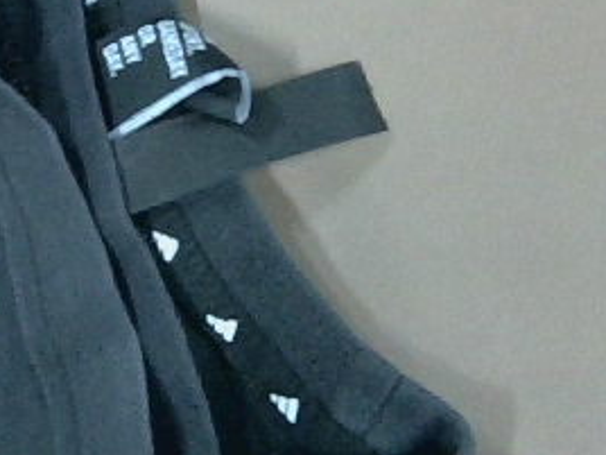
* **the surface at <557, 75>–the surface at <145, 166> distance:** 7.9 cm
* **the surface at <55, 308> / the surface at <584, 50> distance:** 11.1 cm
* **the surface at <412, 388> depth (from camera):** 19.6 cm
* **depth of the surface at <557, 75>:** 20.4 cm
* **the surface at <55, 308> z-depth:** 20.0 cm
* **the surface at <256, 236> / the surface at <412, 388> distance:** 3.9 cm
